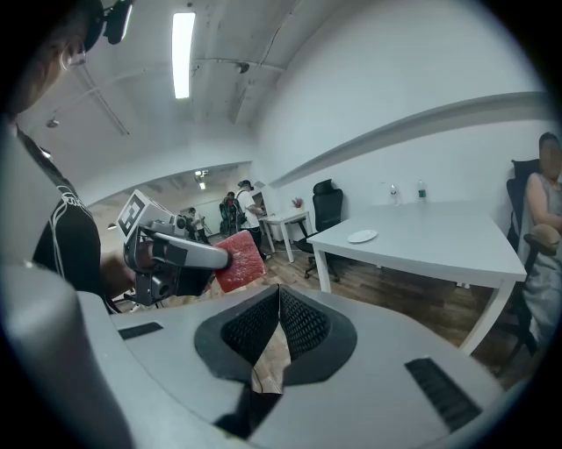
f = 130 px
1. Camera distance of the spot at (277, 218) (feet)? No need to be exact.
7
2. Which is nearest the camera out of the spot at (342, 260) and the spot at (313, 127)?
spot at (313, 127)
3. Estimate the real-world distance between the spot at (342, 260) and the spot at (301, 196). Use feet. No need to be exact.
4
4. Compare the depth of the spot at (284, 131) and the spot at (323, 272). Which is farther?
spot at (284, 131)
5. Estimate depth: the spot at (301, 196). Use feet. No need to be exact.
8
